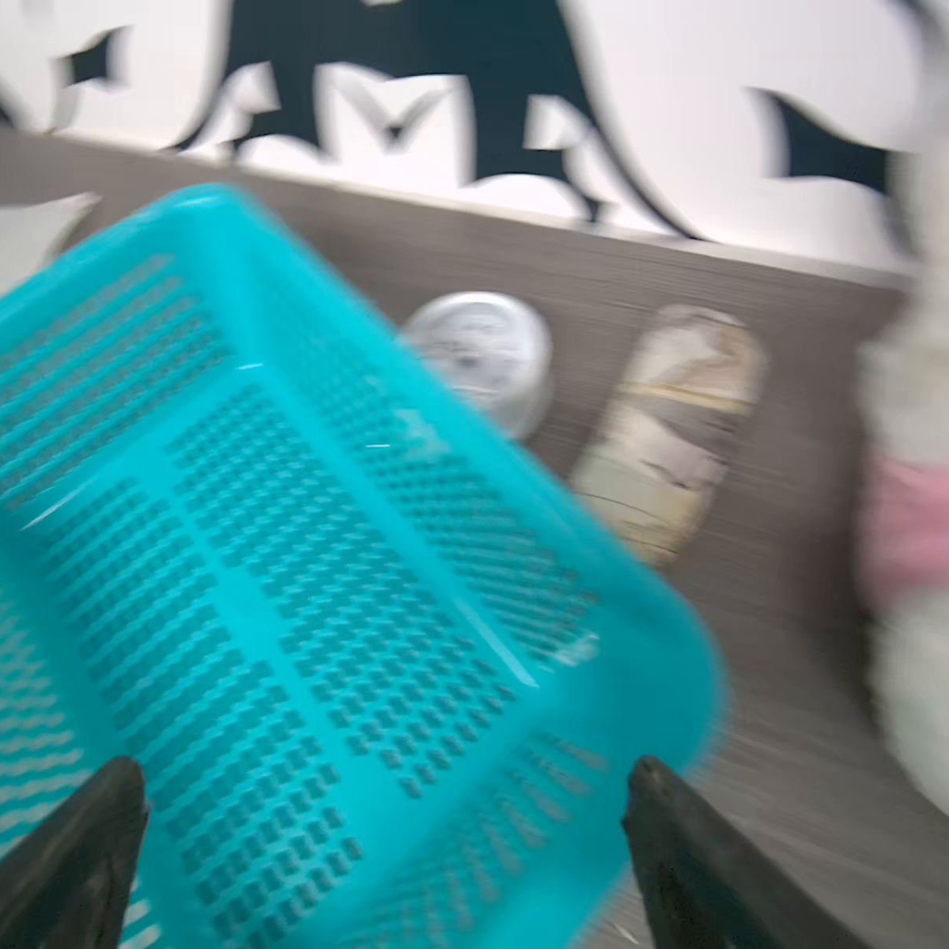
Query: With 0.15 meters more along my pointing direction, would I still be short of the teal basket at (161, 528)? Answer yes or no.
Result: yes
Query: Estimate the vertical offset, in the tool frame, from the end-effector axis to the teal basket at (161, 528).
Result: down 0.086 meters
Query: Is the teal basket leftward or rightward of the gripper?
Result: left
